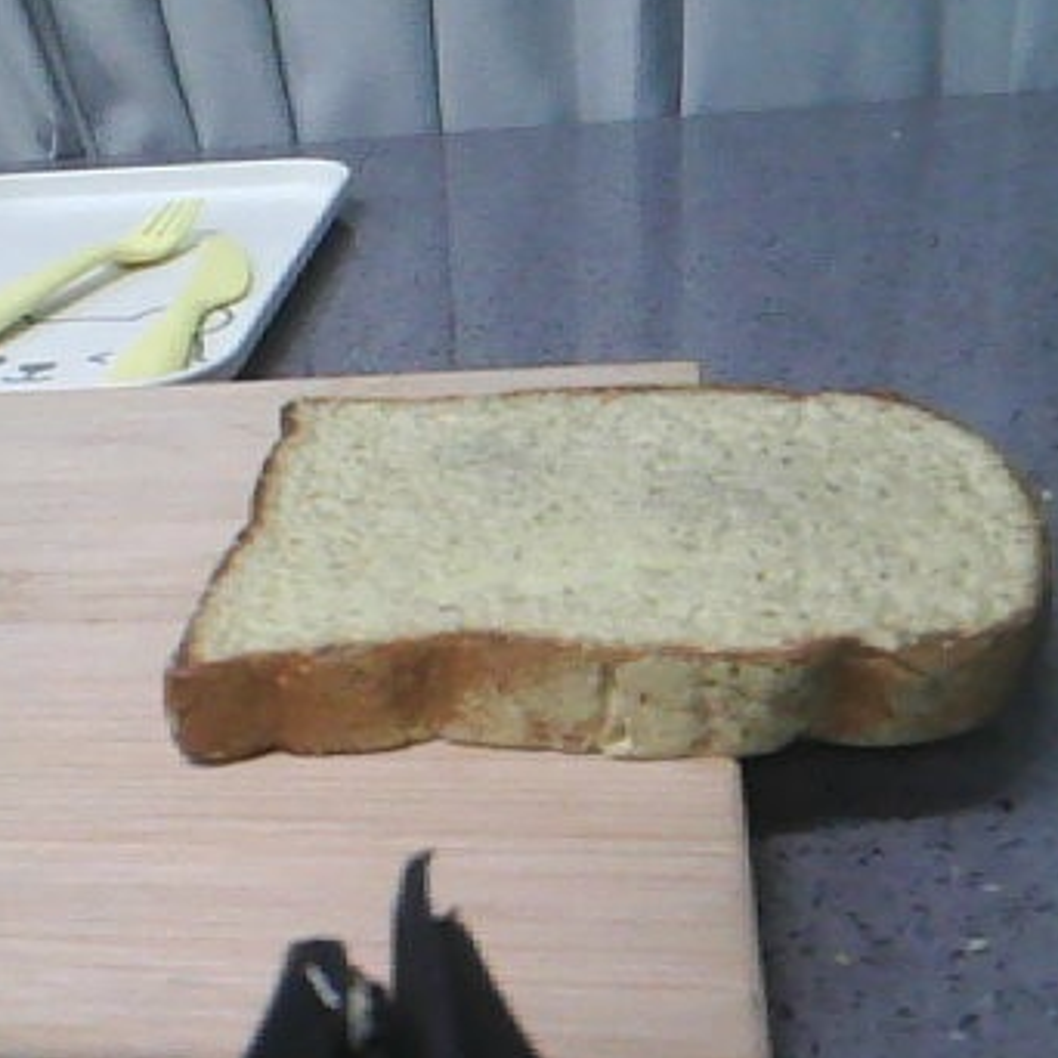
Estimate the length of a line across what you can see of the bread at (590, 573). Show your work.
Actual size ≈ 13.7 cm
Edges: (214, 576), (1046, 570)
Size in the image = √((1046 − 214)² + (576 − 570)²) = 832 px
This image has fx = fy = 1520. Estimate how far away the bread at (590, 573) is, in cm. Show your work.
Depth = focal length × actual size / size in the image = 1520 × 13.7 / 832 = 25.0 cm
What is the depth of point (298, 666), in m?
0.241
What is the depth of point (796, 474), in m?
0.279
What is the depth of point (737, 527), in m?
0.262
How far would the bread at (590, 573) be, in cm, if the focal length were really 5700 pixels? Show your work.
Depth = focal length × actual size / size in the image = 5700 × 13.7 / 832 = 93.9 cm
